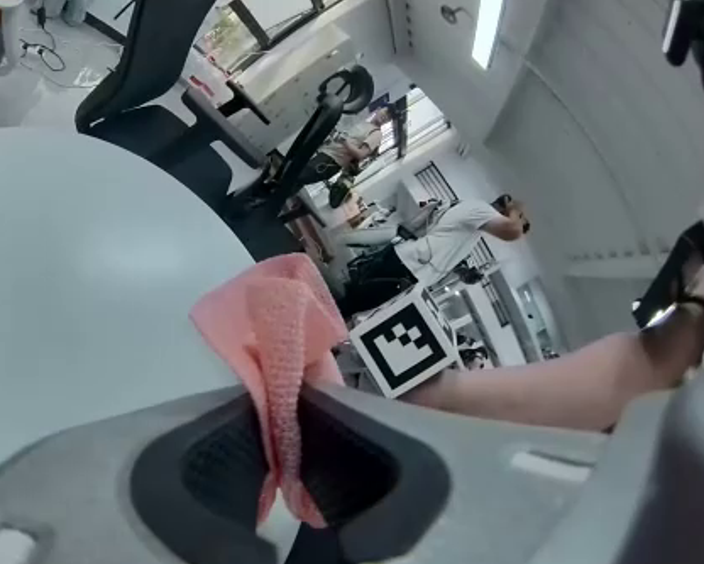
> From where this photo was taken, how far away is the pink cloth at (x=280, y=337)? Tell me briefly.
Approximately 4 in.
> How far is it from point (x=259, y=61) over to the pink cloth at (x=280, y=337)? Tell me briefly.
Close to 143 in.
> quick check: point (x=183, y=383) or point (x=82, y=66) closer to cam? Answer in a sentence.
Point (x=183, y=383) is closer to the camera.
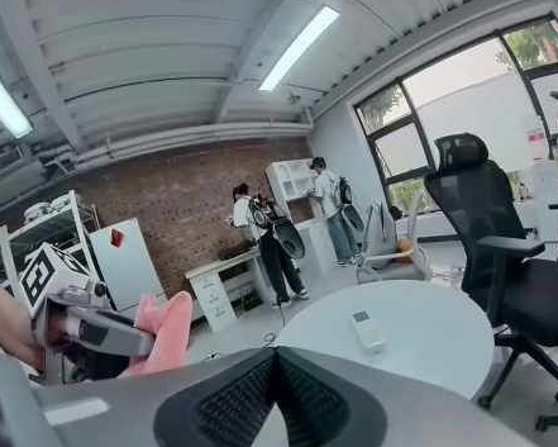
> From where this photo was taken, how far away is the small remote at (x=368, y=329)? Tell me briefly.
Approximately 13 in.
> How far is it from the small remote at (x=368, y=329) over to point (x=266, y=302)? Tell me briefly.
Close to 90 in.
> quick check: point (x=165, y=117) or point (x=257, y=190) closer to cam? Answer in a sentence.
Point (x=165, y=117) is closer to the camera.
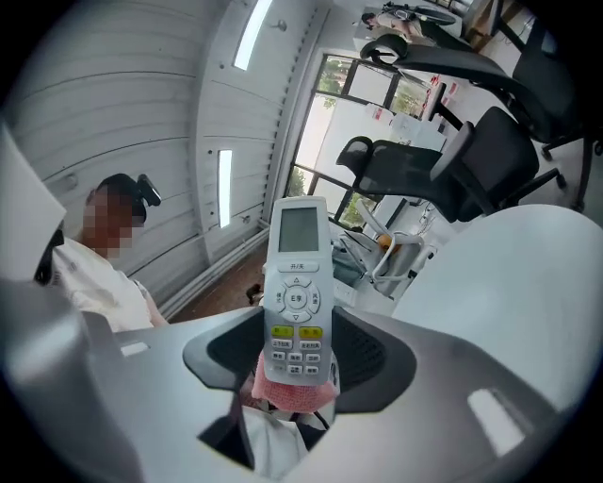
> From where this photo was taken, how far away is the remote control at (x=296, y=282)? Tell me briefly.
Approximately 4 in.
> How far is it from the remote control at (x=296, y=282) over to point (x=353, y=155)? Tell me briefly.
Close to 37 in.
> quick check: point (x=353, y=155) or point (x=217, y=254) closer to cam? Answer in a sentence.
Point (x=353, y=155) is closer to the camera.
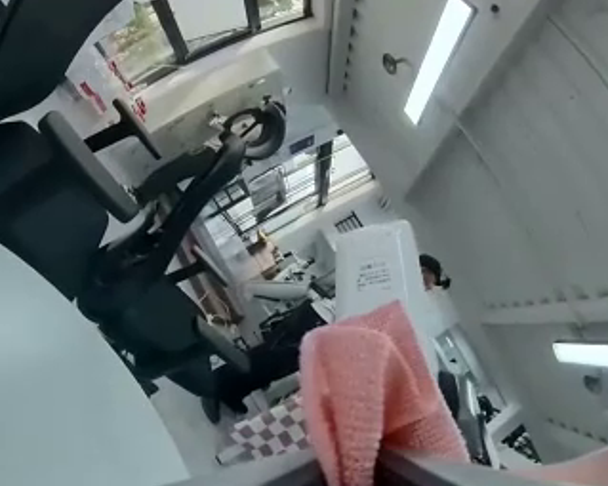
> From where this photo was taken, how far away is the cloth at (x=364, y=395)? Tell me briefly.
Approximately 3 in.
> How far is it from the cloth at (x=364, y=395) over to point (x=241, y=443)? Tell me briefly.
Close to 59 in.
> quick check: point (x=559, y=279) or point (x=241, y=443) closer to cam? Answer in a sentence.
Point (x=241, y=443) is closer to the camera.
